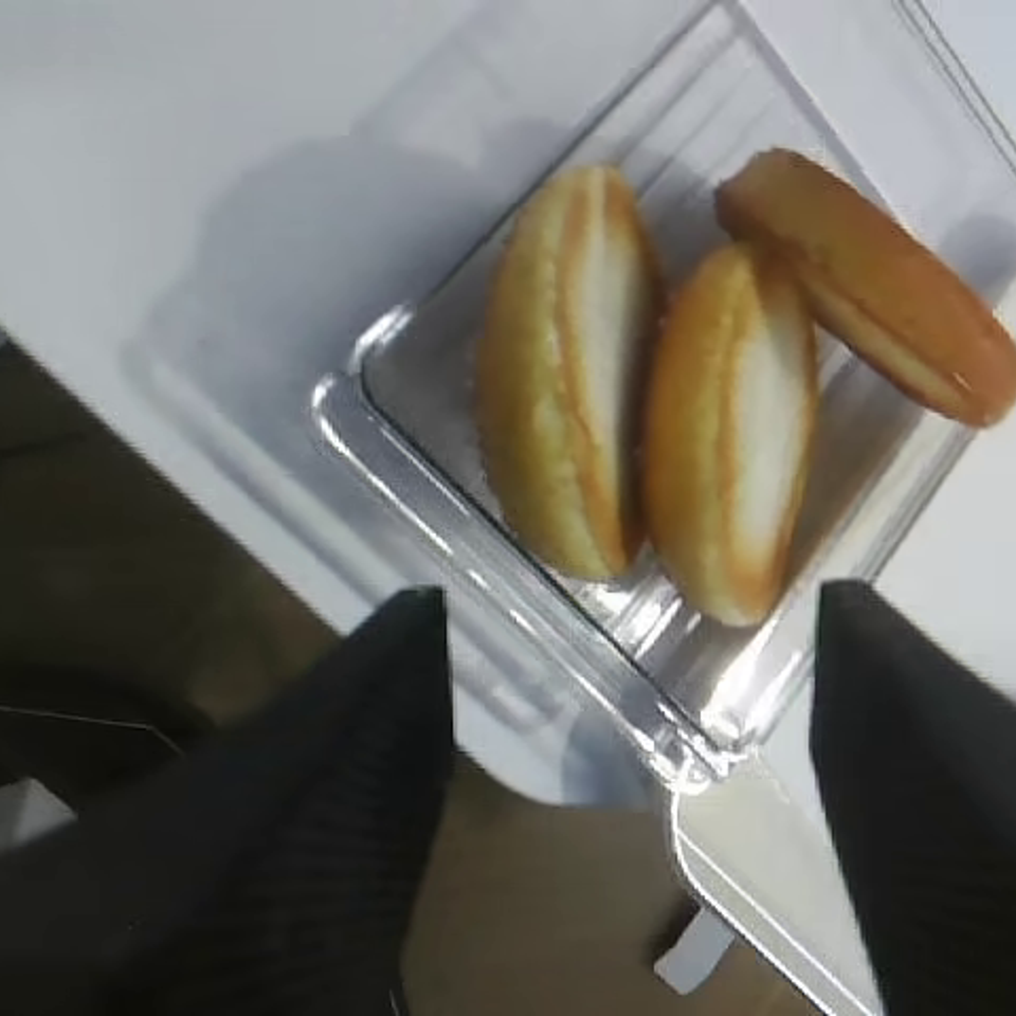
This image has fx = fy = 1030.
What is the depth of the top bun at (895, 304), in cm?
25.3
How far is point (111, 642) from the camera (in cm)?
100.3
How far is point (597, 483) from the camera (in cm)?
21.4
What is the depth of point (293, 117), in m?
0.26
